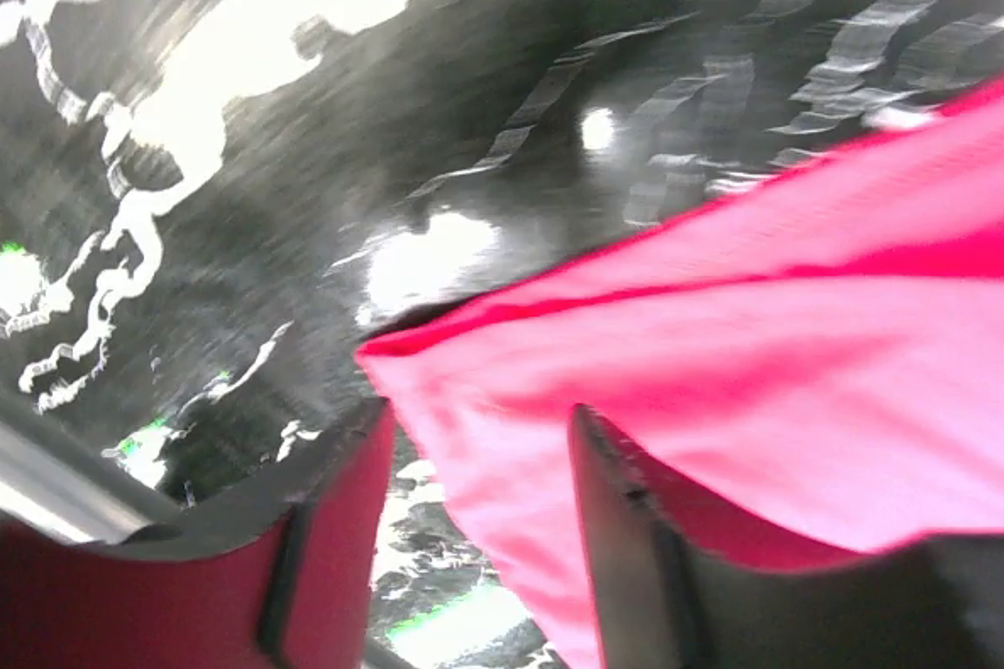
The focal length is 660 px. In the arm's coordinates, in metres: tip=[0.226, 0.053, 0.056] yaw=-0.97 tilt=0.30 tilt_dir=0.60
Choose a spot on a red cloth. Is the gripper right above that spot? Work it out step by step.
Red cloth: pixel (808, 342)
Going straight down, the gripper lands at: (482, 302)
Gap right in the picture ≈ 0.098 m
Gap up in the picture ≈ -0.010 m
Picture right, in the arm's axes = (cos(yaw), sin(yaw)) = (cos(-0.97), sin(-0.97)) = (0.565, -0.825)
Picture up, in the arm's axes = (-sin(yaw), cos(yaw)) = (0.825, 0.565)
Move = gap right × picture right + gap up × picture up = 0.098 × (0.565, -0.825) + (-0.010) × (0.825, 0.565) = (0.047, -0.087) m
New position = tip + move = (0.226, 0.053) + (0.047, -0.087) = (0.273, -0.034) m
Length of the move = √(0.047² + (-0.087)²) = 0.099 m
Lined up (within 0.02 m)? 0.099 ≥ 0.02, so no
